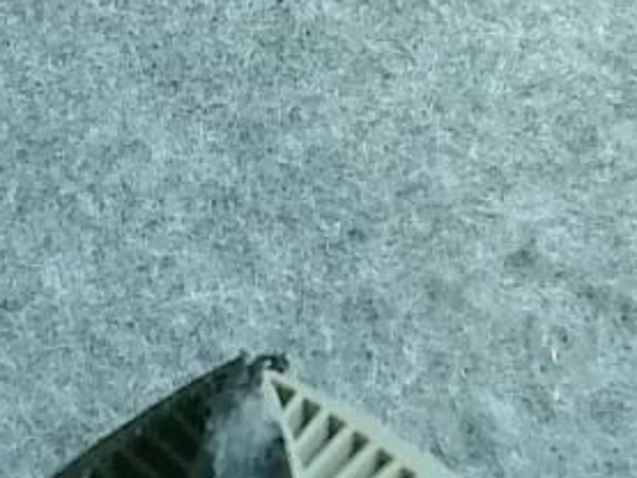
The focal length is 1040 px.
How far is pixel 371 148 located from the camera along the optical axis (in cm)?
17.8

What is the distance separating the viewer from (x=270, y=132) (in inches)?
7.05

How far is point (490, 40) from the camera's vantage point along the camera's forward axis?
181 millimetres

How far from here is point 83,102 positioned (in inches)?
7.17

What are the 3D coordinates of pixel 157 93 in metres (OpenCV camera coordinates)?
(-0.028, -0.026, 0.182)

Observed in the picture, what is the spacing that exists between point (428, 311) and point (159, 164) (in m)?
0.053

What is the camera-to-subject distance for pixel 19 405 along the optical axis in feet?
0.563

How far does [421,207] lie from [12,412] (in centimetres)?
7.6

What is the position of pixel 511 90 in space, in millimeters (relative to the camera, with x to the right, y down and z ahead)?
(33, -25, 178)

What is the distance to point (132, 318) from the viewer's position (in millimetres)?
174

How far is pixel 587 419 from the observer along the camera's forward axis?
16.7 centimetres

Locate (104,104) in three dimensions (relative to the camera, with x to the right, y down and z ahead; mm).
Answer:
(-38, -24, 182)

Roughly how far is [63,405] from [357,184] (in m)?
0.061

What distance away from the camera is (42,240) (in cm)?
17.7

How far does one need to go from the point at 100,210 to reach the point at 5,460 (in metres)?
0.044

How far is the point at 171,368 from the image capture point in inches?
6.75

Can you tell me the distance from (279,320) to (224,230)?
1.8cm
